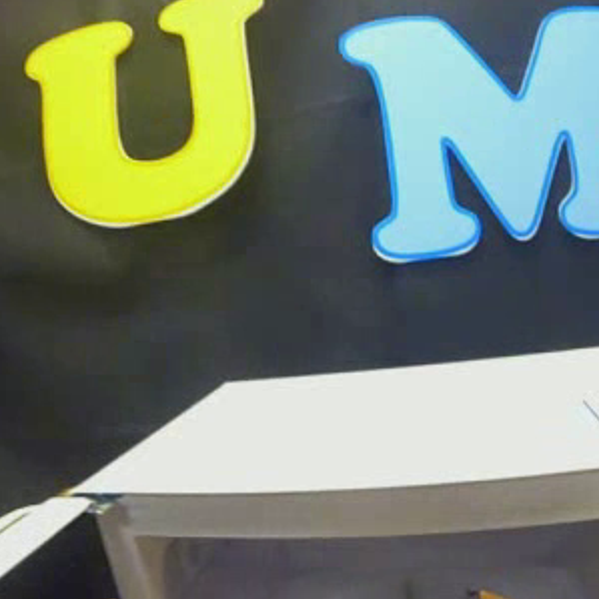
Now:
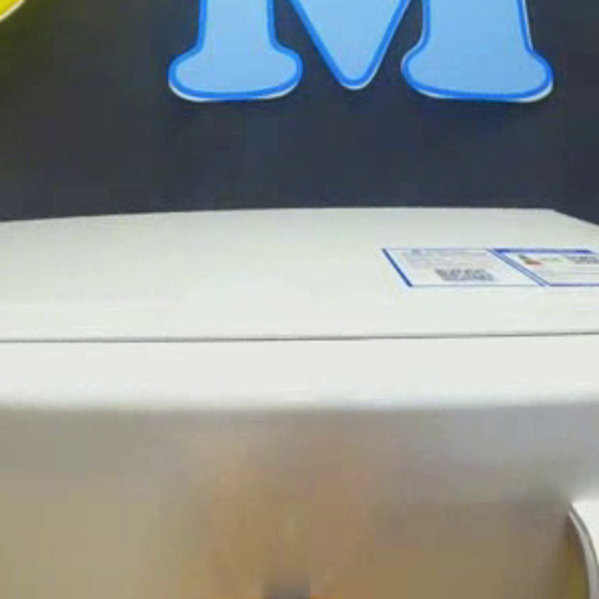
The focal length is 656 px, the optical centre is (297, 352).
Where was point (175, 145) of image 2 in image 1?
[383, 299]
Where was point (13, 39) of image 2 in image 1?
[227, 205]
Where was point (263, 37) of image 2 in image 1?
[445, 200]
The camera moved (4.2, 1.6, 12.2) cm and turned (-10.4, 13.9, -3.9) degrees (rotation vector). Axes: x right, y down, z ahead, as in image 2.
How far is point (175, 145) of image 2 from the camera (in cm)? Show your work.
Same point in image 1: (383, 299)
Lens distortion: too large to triangulate
Depth ≈ 53.5 cm
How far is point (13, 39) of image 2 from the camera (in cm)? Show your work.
Same point in image 1: (227, 205)
Lens distortion: too large to triangulate
Depth ≈ 49.3 cm
